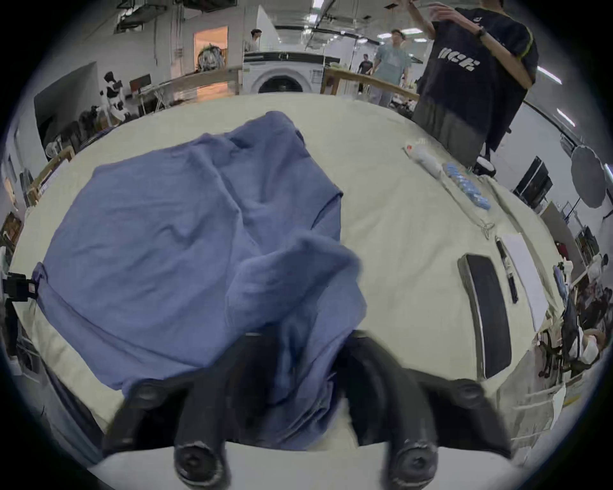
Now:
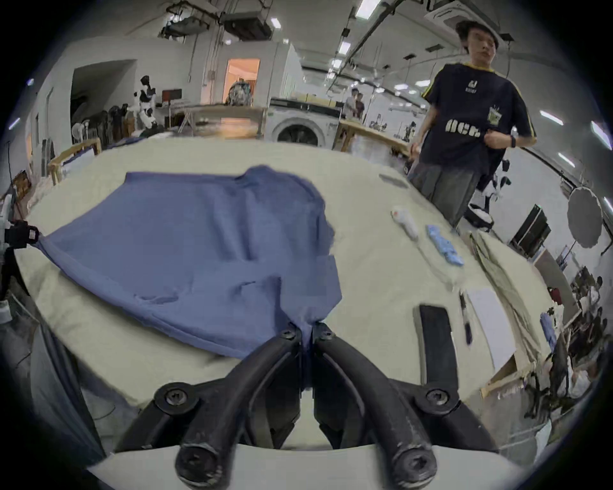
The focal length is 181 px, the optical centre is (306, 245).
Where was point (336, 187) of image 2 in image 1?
[334, 124]
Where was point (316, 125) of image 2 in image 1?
[299, 74]
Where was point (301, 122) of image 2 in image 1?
[282, 73]
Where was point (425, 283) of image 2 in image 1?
[462, 228]
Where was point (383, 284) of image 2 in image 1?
[419, 230]
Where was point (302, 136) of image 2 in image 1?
[284, 89]
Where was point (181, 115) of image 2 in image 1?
[154, 99]
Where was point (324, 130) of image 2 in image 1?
[309, 77]
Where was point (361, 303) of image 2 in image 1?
[398, 260]
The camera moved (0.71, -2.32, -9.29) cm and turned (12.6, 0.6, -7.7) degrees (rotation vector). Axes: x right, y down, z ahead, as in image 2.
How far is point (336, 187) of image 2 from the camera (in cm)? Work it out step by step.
Match in image 1: (334, 124)
Lens distortion: too large to triangulate
Depth ≈ 56.2 cm
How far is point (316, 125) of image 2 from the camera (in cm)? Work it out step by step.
Match in image 1: (299, 74)
Lens distortion: too large to triangulate
Depth ≈ 126.0 cm
